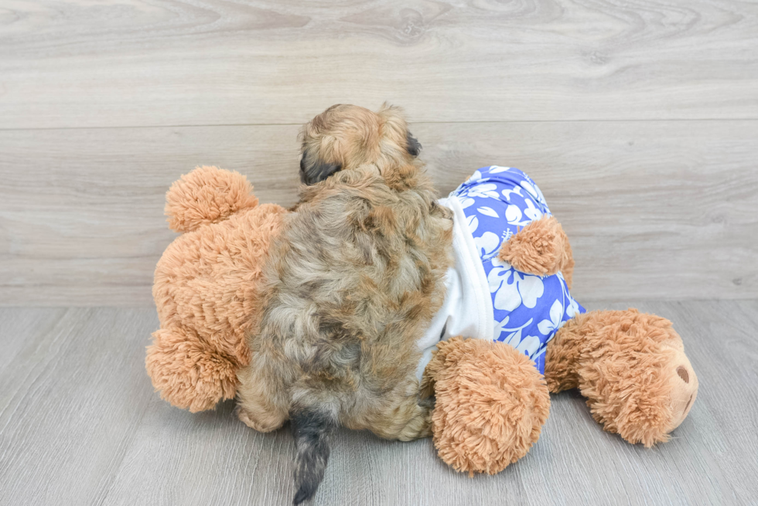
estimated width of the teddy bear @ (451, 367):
207 mm
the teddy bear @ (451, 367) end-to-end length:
400 mm
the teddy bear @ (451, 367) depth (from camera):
516 mm
